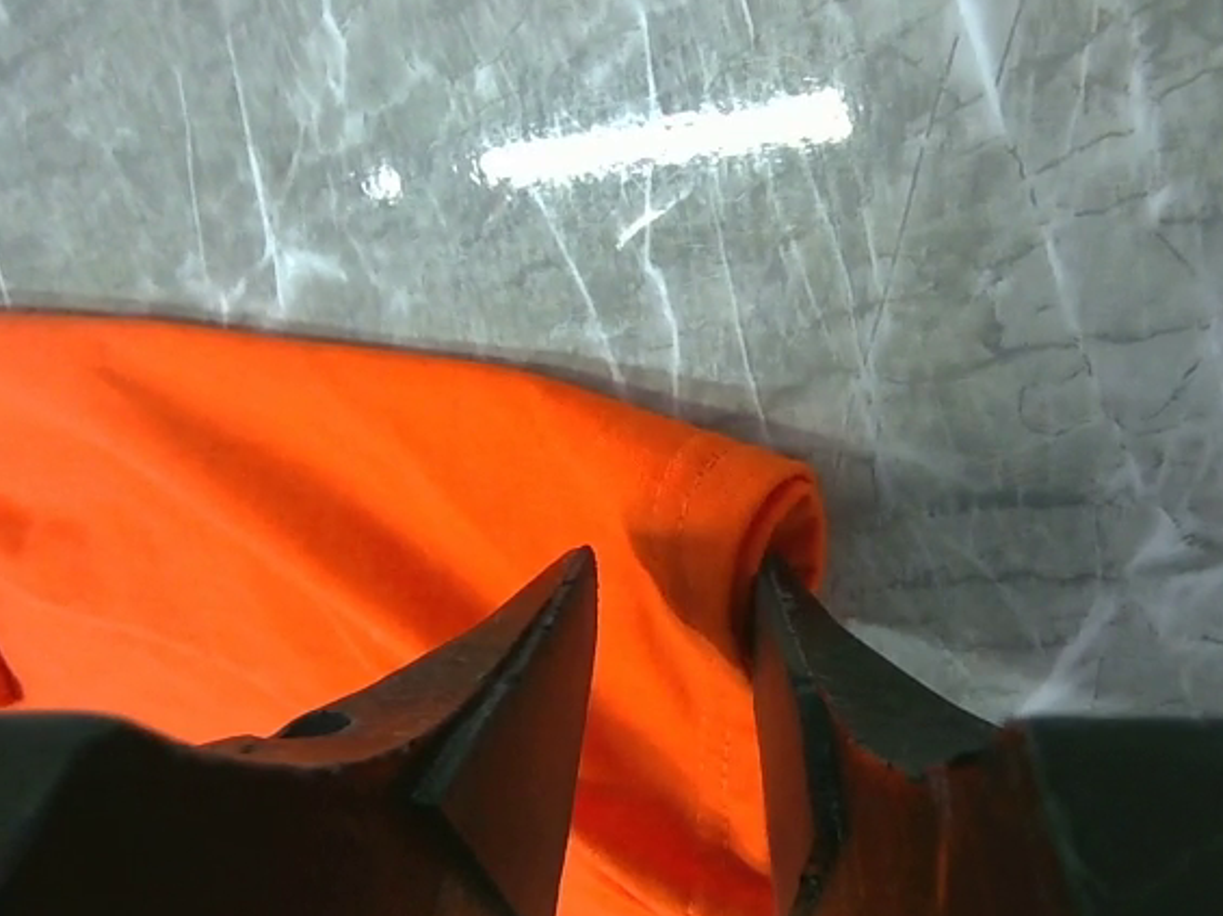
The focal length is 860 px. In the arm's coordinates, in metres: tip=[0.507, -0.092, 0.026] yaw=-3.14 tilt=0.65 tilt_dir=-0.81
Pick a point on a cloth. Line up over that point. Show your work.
Cloth: pixel (243, 522)
Where the gripper would land: (670, 568)
Error right in the picture ≈ -0.126 m
Error up in the picture ≈ -0.024 m (as if seen from straight overhead; perspective puts the point's pixel above the landing spot)
Picture right, in the arm's axes = (cos(yaw), sin(yaw)) = (cos(-3.14), sin(-3.14)) = (-1.000, -0.002)
Picture up, in the arm's axes = (-sin(yaw), cos(yaw)) = (0.002, -1.000)
Move = error right × picture right + error up × picture up = -0.126 × (-1.000, -0.002) + (-0.024) × (0.002, -1.000) = (0.126, 0.024) m
New position = tip + move = (0.507, -0.092) + (0.126, 0.024) = (0.633, -0.068) m
Distance to move = √(0.126² + 0.024²) = 0.128 m
Lined up to begin with (within 0.02 m)? 0.128 ≥ 0.02, so no
